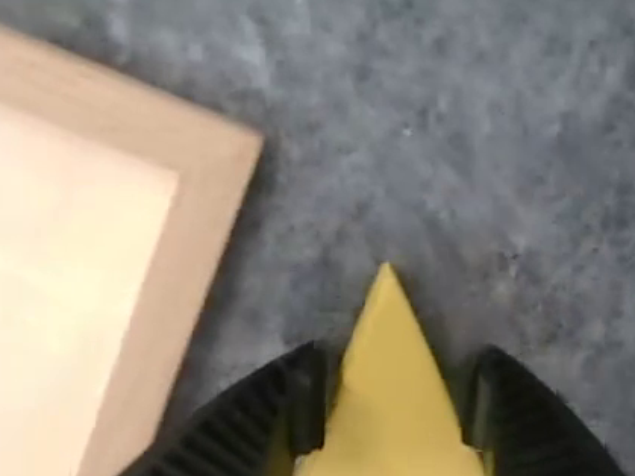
(1) how far away is the point at (x=234, y=322) from the tray at (x=203, y=243)
In centimeters, please. Digits only.
Solution: 1.7
(2) Tell me the distance from the viewpoint to the tray at (x=203, y=243). In centimeters, please. Digits only.
Solution: 11.6
(3) What's the camera depth reading for the point at (x=28, y=68)? In centimeters, please. Digits only.
Solution: 10.8
(4) Kindly provide the distance between the point at (x=416, y=46) and the point at (x=28, y=68). In centimeters, please. Digits only.
Solution: 6.0
(5) Work out how far the point at (x=494, y=235) is from the camera's viewpoint. In centimeters, please. Digits only.
Solution: 11.9
(6) I want to know how far the point at (x=234, y=322) is from the camera. In centimeters, please. Digits only.
Solution: 12.4
